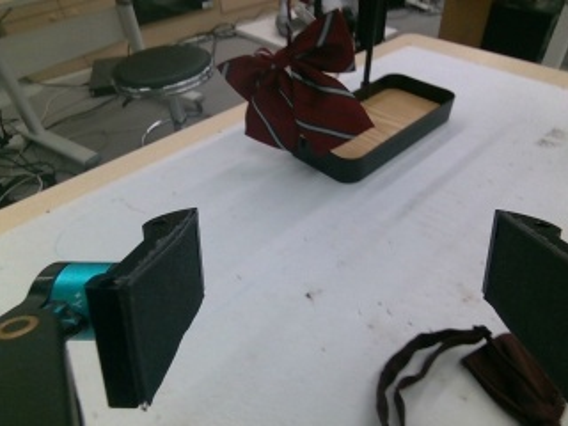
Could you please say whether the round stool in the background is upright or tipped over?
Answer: The round stool is standing upright.
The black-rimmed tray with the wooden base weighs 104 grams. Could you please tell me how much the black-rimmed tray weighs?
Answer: 104 grams
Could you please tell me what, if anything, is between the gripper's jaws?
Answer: The gripper isn't holding anything; its jaws are apart with only the table surface visible between them.
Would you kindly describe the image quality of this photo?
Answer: The photo is indoors with adequate light, but it looks a little soft and grainy.
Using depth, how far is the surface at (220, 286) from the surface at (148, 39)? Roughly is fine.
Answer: As the crow flies, the surface at (220, 286) to the surface at (148, 39) is 100 in.
